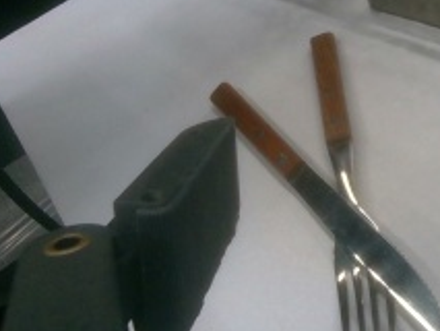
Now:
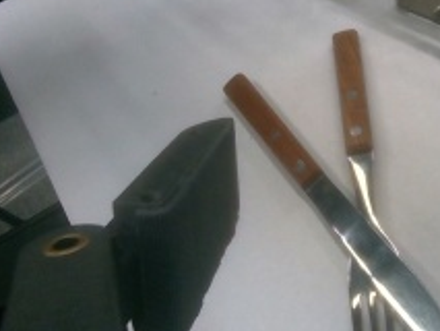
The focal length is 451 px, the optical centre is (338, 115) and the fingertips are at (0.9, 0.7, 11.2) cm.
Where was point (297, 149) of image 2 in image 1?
[280, 145]
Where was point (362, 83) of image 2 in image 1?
[339, 80]
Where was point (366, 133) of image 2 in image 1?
[344, 124]
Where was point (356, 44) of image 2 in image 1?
[332, 45]
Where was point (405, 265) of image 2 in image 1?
[385, 239]
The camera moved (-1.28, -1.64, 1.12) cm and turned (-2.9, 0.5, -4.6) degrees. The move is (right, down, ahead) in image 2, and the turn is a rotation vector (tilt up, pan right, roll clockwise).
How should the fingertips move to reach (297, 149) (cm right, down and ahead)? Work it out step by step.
Match in image 1: (280, 145)
Lens distortion: small
With the camera's turn undone = (280, 145) rotated by (2.9, -0.5, 4.6) degrees = (275, 117)
Shift in y = 117 − 149 = -32 px
Pixels from centre = 117 − 115 = 2 px
Depth = (focal length × move down − pixels from centre × move ahead) ÷ shift = (451 × (-1.64) − 2 × 1.12) ÷ (-32) = (-739.64 − 2.24) ÷ (-32) = -741.88 ÷ (-32) = 23.2 cm
Right of the camera = (x − centre x) × depth ÷ focal length = (297 − 338) × 23.2 ÷ 451 = -2.1 cm
Down from the camera = (y − centre y) × depth ÷ focal length = (149 − 115) × 23.2 ÷ 451 = 1.7 cm
Offset = (right, down, depth) − fingertips = (-2.1, 1.7, 23.2) − (0.9, 0.7, 11.2) = (-3.0, 1.0, 12.0) cm
Between the fingers? no
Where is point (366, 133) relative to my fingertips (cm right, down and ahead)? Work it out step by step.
Match in image 1: (344, 124)
Lens distortion: small
With the camera's turn undone = (344, 124) rotated by (2.9, -0.5, 4.6) degrees = (340, 101)
Shift in y = 101 − 133 = -32 px
Pixels from centre = 101 − 115 = -14 px
Depth = (focal length × move down − pixels from centre × move ahead) ÷ shift = (451 × (-1.64) − (-14) × 1.12) ÷ (-32) = (-739.64 − (-15.68)) ÷ (-32) = -723.96 ÷ (-32) = 22.6 cm
Right of the camera = (x − centre x) × depth ÷ focal length = (366 − 338) × 22.6 ÷ 451 = 1.4 cm
Down from the camera = (y − centre y) × depth ÷ focal length = (133 − 115) × 22.6 ÷ 451 = 0.9 cm
Offset = (right, down, depth) − fingertips = (1.4, 0.9, 22.6) − (0.9, 0.7, 11.2) = (0.5, 0.2, 11.4) cm
Between the fingers? no
